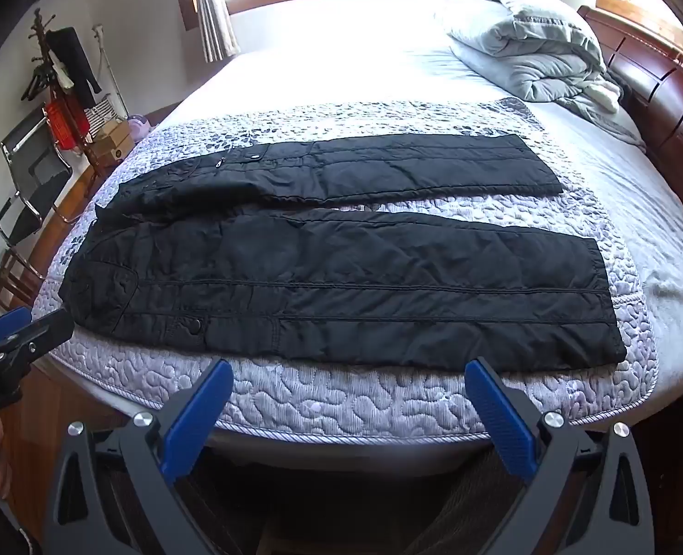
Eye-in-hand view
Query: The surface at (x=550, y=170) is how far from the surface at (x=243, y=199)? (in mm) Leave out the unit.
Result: 558
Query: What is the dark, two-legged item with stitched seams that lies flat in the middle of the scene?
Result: It is a pair of black trousers.
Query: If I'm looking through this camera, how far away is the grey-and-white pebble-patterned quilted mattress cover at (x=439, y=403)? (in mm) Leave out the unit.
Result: 254
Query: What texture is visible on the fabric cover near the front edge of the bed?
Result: It has a quilted texture of rounded, irregular pebble-like shapes.
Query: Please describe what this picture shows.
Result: The picture shows a pair of black trousers laid sideways on a quilted cover on a bed, with blue-padded gripper jaws in the foreground, bunched bedding at the upper right, and a chair and a coat stand at the left.
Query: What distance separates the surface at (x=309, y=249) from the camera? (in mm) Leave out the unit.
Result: 338
